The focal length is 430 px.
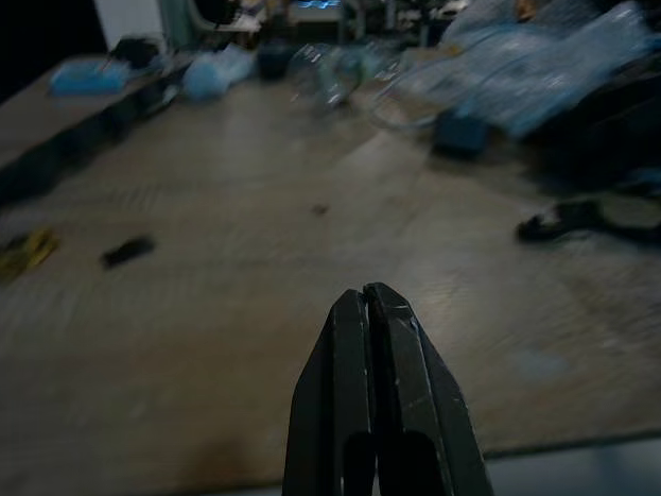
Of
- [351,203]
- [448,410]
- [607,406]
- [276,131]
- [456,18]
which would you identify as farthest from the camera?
[456,18]

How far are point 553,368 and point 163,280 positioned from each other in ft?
0.665

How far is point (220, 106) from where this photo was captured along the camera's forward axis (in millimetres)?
480

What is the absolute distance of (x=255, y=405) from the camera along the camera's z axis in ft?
0.597

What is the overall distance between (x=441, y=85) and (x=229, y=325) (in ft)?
1.096

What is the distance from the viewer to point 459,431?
0.224ft

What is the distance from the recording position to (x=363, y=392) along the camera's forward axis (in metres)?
0.069

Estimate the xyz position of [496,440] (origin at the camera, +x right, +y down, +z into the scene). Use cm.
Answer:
(6.6, 7.6, 17.2)

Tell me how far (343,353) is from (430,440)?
0.020m

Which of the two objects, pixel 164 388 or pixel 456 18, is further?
pixel 456 18

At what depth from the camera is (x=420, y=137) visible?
16.17 inches

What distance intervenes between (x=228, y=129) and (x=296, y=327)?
27.5cm

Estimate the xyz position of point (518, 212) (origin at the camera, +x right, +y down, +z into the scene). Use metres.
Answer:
(0.132, -0.025, 0.304)

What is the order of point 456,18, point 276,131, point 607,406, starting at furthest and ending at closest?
point 456,18 > point 276,131 > point 607,406

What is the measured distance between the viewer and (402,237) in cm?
28.0

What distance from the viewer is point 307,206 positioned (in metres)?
0.308

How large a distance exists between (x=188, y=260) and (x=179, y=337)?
2.30 inches

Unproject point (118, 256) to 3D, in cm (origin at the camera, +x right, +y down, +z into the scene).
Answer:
(-12.4, 0.5, 25.5)

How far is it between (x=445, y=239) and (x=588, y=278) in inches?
3.33

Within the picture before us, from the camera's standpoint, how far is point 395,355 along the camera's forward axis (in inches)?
2.96

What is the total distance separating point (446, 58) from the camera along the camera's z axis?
0.467 meters

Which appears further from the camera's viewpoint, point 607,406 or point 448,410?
point 607,406

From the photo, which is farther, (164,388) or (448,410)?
(164,388)
